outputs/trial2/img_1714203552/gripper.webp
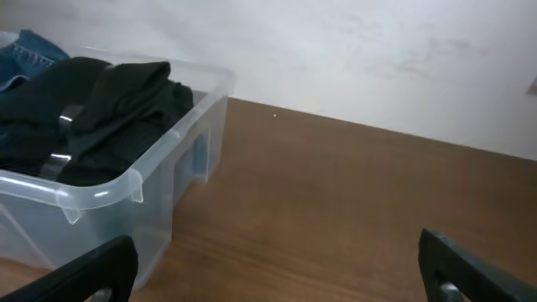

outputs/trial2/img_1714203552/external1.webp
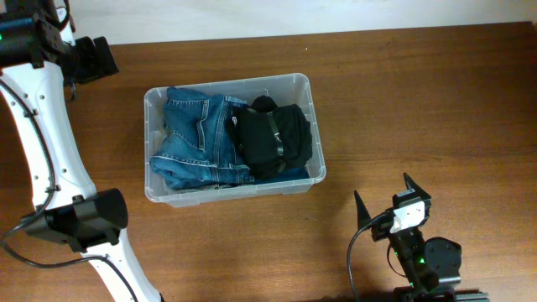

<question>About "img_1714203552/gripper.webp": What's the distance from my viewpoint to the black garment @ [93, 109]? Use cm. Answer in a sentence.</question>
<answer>The black garment @ [93, 109] sits about 22.0 cm away.</answer>
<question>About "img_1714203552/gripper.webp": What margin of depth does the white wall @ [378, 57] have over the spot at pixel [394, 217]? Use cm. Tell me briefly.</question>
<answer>Approximately 17.7 cm.</answer>
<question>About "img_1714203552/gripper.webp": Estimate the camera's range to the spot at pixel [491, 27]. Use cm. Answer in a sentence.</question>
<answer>The depth is 47.5 cm.</answer>
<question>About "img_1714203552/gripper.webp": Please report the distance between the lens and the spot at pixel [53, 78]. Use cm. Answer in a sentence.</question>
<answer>It's roughly 25.8 cm from the lens.</answer>
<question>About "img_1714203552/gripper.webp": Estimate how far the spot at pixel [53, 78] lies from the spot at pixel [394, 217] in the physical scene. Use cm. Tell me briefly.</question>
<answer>Roughly 42.2 cm.</answer>
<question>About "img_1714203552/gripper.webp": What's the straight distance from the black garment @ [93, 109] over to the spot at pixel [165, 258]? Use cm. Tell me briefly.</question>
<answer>Around 15.7 cm, point to point.</answer>
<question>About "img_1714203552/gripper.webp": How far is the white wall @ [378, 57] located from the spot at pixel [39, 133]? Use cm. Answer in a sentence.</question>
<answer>I get 54.7 cm.</answer>
